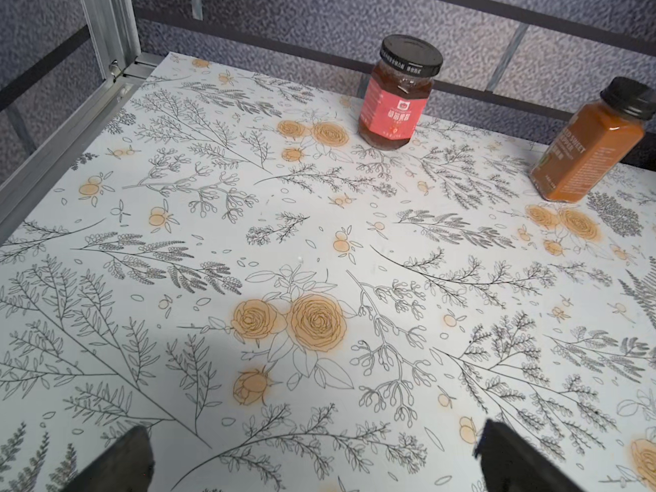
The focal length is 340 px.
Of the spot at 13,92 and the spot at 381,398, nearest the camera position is the spot at 381,398.
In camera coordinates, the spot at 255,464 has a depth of 17.0 centimeters.
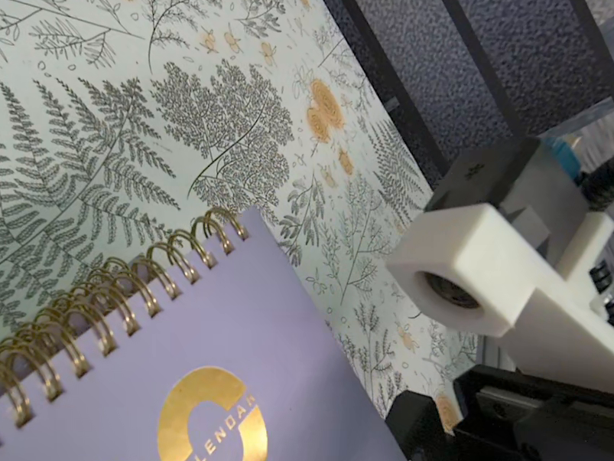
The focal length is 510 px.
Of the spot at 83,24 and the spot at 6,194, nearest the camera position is the spot at 6,194.
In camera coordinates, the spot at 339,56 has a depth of 55.6 centimeters.
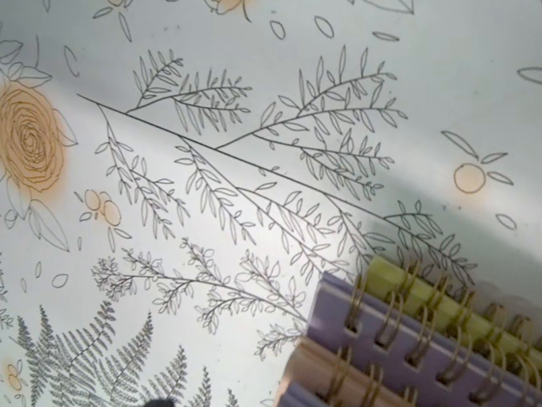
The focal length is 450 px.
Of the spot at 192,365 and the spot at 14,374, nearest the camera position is the spot at 192,365.
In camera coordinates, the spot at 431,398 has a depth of 10.6 centimeters.
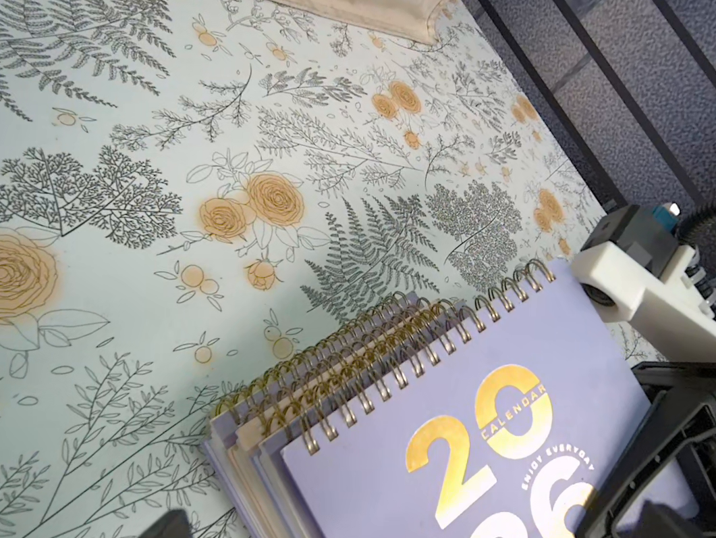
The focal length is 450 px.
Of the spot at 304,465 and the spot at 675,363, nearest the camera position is the spot at 304,465.
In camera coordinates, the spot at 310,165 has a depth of 34.7 centimeters.
